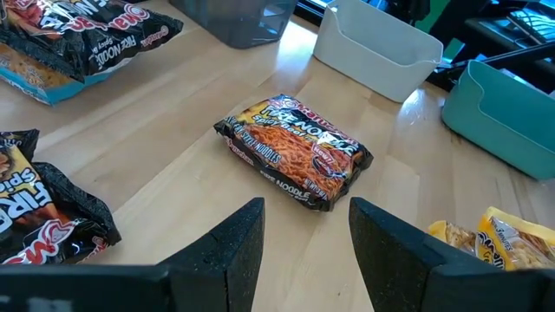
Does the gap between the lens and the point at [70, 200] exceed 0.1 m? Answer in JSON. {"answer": true}
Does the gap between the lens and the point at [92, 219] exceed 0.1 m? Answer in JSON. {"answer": true}
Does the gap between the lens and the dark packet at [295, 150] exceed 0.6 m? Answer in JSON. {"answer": false}
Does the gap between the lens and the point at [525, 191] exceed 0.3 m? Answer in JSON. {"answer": true}
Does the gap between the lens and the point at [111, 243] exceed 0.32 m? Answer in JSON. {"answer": false}
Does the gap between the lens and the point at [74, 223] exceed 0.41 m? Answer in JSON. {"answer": false}
